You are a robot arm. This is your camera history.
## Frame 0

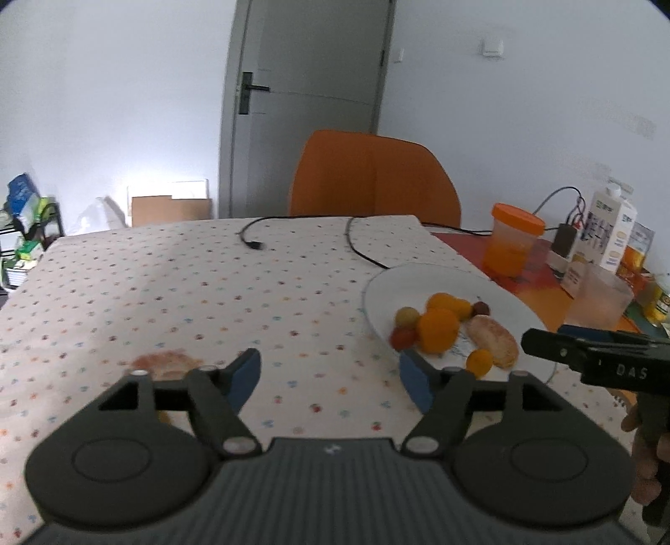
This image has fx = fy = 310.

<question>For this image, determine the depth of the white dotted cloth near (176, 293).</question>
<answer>approx. 312 mm</answer>
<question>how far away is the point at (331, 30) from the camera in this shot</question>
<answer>approx. 1299 mm</answer>
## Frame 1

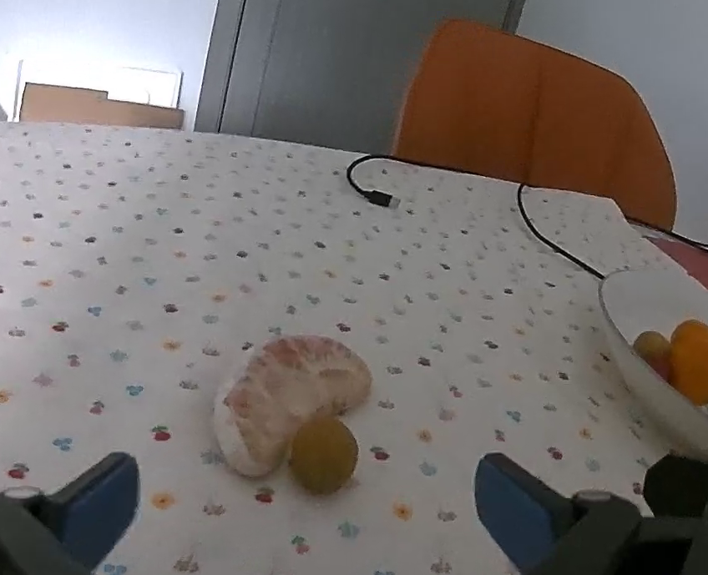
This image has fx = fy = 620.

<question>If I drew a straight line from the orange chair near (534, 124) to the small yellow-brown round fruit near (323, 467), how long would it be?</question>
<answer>approx. 768 mm</answer>
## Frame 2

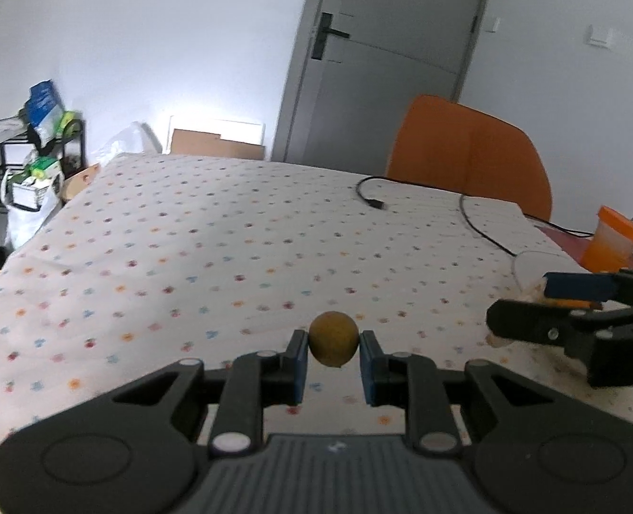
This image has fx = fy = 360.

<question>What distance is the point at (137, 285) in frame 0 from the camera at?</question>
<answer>approx. 312 mm</answer>
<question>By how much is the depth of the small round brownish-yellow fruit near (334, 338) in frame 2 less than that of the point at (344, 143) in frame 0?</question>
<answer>595 mm</answer>
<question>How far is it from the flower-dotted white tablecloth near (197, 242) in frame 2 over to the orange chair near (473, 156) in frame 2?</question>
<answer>approx. 721 mm</answer>
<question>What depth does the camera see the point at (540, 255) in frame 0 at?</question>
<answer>approx. 620 mm</answer>
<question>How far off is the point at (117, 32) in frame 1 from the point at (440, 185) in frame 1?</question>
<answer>approx. 1316 mm</answer>
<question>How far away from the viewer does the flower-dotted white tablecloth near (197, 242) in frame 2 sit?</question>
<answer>approx. 302 mm</answer>
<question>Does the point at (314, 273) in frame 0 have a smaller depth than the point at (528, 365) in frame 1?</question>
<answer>no</answer>
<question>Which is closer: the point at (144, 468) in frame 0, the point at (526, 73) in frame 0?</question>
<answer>the point at (144, 468) in frame 0</answer>
